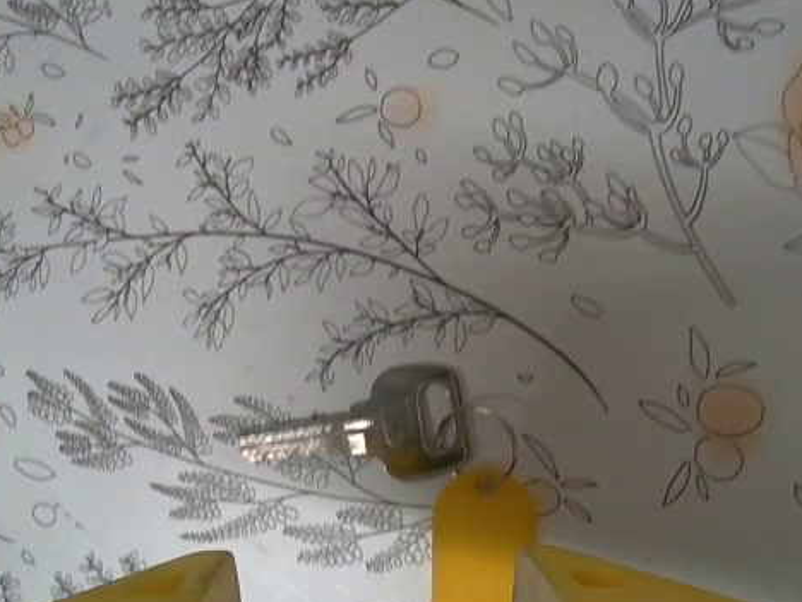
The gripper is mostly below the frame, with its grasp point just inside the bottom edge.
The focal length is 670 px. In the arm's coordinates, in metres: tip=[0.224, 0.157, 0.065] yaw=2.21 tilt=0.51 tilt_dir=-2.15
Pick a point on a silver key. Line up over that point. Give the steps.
Silver key: pixel (388, 427)
Spot straight below the gripper: (419, 494)
Offset right in the image ≈ -0.007 m
Offset up in the image ≈ 0.014 m
Image right, in the arm's axes = (cos(yaw), sin(yaw)) = (cos(2.21), sin(2.21)) = (-0.597, 0.803)
Image up, in the arm's axes = (-sin(yaw), cos(yaw)) = (-0.803, -0.597)
Move = offset right × image right + offset up × image up = -0.007 × (-0.597, 0.803) + 0.014 × (-0.803, -0.597) = (-0.007, -0.014) m
Goal = tip + move = (0.224, 0.157) + (-0.007, -0.014) = (0.217, 0.143) m
Distance to move = √((-0.007)² + (-0.014)²) = 0.016 m
Lined up already (within 0.02 m)? 0.016 < 0.02, so yes
